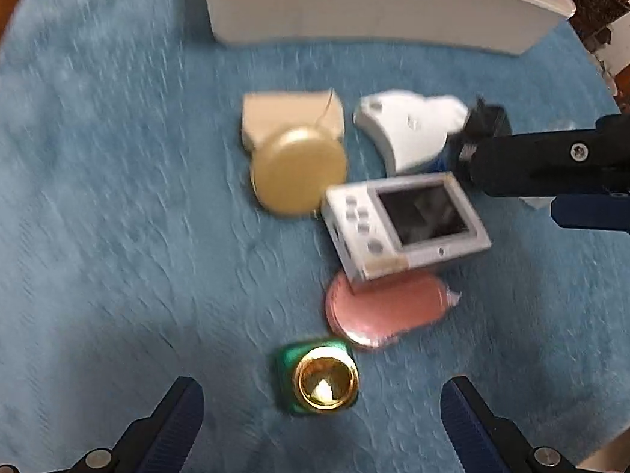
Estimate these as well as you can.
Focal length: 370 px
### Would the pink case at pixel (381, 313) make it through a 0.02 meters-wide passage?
no

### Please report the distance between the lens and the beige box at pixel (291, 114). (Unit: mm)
about 189 millimeters

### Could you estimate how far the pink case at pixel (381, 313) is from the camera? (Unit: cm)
about 18.0 centimeters

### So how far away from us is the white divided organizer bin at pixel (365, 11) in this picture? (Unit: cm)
about 18.5 centimeters

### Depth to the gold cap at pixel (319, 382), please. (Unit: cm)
about 16.7 centimeters

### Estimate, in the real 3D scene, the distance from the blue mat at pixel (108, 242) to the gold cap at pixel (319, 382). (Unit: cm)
about 13.7 centimeters

